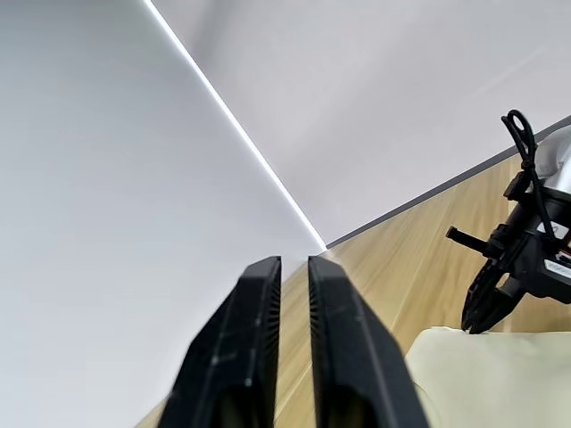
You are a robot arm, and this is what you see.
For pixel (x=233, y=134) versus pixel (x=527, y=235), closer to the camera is pixel (x=527, y=235).
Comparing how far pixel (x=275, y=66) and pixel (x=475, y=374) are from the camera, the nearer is pixel (x=475, y=374).
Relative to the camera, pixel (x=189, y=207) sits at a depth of 80.6 centimeters.
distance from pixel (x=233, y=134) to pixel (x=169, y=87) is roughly 23.8 centimeters
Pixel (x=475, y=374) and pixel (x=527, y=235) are 12.4 centimeters apart.
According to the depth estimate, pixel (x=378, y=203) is 85.9 centimeters from the camera.
